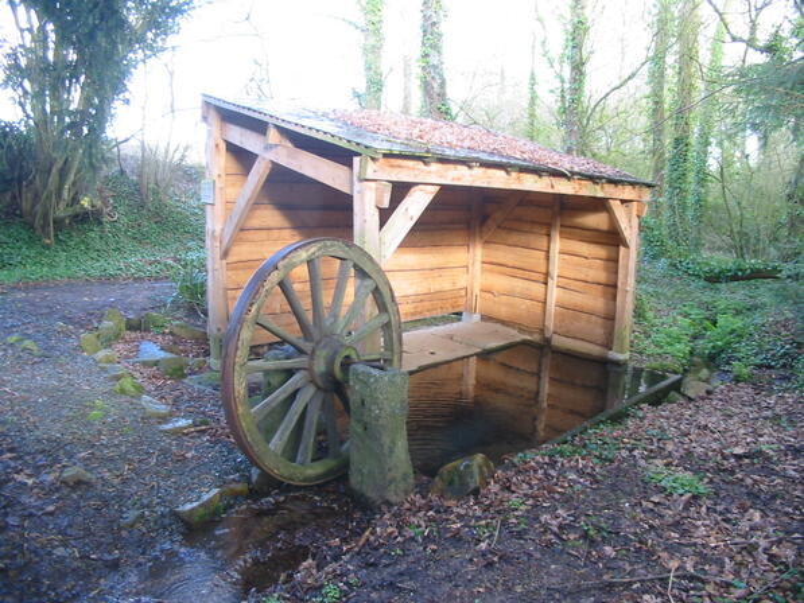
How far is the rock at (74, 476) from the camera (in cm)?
384.6
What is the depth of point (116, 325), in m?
7.13
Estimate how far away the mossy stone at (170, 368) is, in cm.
621.1
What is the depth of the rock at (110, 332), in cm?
682.0
